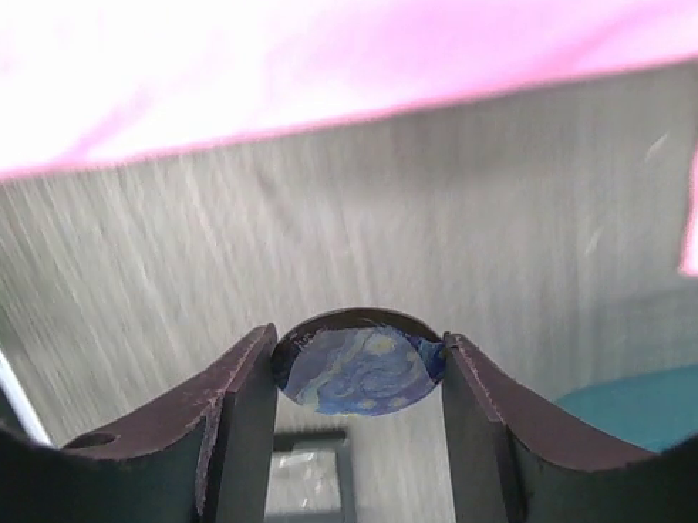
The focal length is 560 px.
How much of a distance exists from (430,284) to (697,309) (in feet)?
0.455

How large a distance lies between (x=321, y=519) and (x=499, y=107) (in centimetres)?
24.7

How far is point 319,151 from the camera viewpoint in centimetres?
23.9

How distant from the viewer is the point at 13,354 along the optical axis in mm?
279

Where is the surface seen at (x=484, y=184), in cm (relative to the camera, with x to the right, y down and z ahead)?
(6.0, -3.4, 24.5)

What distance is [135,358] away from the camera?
28.0 centimetres

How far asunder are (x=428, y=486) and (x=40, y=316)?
0.225 meters

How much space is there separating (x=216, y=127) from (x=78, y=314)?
4.58 inches

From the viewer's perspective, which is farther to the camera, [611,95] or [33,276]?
[33,276]

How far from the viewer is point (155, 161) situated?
24.0cm

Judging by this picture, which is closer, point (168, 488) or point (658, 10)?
point (168, 488)

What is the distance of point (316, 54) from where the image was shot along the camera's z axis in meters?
0.220

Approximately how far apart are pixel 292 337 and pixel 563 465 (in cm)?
8.0

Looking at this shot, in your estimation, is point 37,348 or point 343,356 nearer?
point 343,356

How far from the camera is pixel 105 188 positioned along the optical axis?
24.5 centimetres

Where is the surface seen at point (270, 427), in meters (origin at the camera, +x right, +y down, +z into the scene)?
(-0.018, 0.039, 0.130)

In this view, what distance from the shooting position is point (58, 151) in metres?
0.236

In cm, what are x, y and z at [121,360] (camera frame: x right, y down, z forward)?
(-11.3, 4.9, 28.1)

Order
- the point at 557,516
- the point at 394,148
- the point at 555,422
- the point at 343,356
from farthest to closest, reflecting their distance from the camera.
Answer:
1. the point at 394,148
2. the point at 343,356
3. the point at 555,422
4. the point at 557,516

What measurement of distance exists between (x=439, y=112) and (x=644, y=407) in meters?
0.177

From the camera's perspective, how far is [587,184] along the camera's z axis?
245mm

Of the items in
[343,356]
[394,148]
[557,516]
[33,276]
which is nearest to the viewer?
[557,516]

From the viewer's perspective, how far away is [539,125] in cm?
23.5
